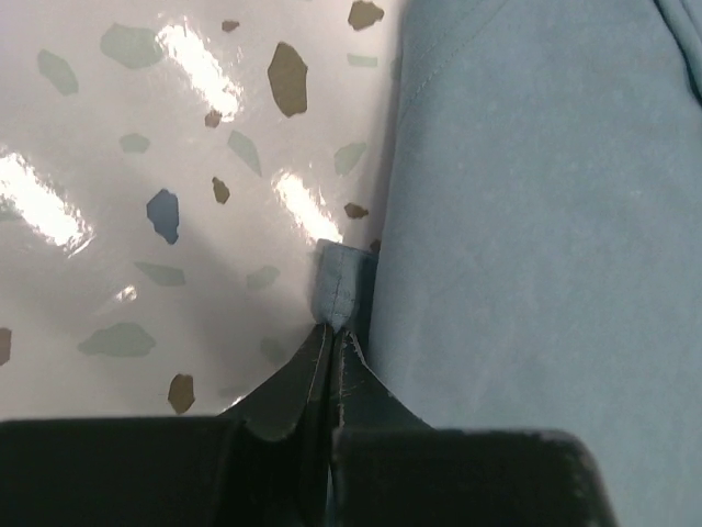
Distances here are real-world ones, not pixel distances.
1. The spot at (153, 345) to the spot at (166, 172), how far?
5.3 centimetres.
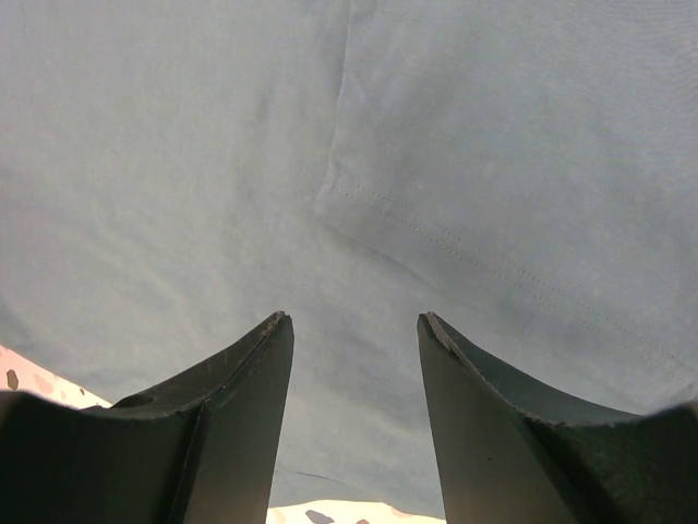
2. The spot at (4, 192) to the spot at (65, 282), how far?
6.8 centimetres.
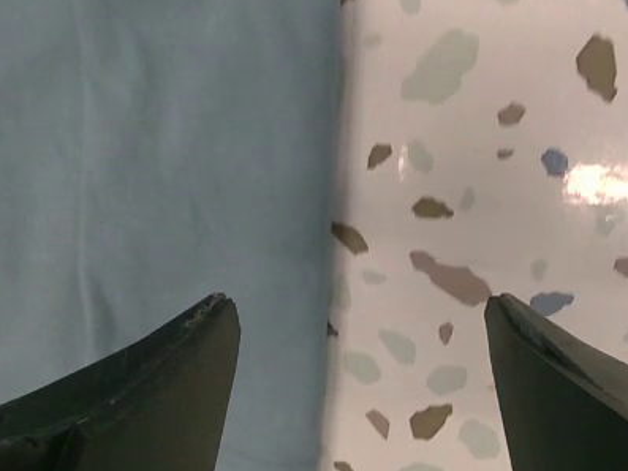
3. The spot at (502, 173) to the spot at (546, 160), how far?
1.4 centimetres.
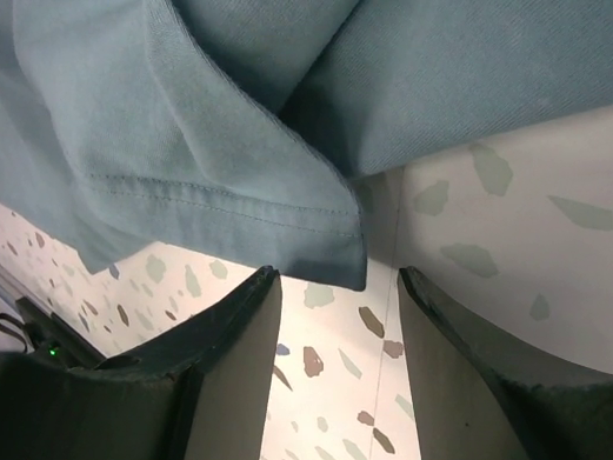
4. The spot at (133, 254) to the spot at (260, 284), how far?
18.2 centimetres.
